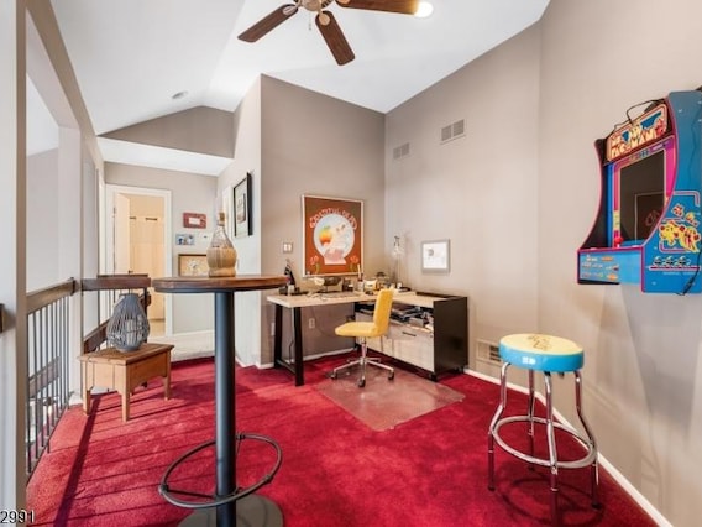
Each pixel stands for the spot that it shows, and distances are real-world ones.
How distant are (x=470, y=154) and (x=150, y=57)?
294cm

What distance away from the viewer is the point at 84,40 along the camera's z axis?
234cm

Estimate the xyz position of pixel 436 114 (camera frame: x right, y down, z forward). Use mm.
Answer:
(984, -1693, 3760)

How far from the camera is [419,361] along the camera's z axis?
3329 mm

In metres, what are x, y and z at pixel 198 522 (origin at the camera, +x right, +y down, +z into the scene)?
(-0.68, 1.16, 1.53)

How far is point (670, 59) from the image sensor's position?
1422 mm

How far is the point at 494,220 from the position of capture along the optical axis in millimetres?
3135

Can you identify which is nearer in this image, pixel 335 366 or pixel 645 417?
pixel 645 417

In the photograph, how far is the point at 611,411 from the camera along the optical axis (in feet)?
5.92

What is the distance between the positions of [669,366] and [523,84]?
2.50 metres

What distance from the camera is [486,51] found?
10.4 feet

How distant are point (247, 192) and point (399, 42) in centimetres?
222

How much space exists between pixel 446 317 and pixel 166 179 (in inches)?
173

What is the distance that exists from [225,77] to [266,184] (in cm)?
124

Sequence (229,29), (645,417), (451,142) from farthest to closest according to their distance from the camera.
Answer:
(451,142) → (229,29) → (645,417)

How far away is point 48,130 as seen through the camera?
335 cm

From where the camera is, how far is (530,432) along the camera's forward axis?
1.83 meters

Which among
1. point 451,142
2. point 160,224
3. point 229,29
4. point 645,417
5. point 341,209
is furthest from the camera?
point 160,224

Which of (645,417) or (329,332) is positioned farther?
(329,332)

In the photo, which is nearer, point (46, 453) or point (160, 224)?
point (46, 453)

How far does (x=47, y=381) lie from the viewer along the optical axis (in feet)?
7.65

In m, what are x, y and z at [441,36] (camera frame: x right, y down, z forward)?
(0.83, -2.05, 2.99)

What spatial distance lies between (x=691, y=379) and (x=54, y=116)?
419 centimetres
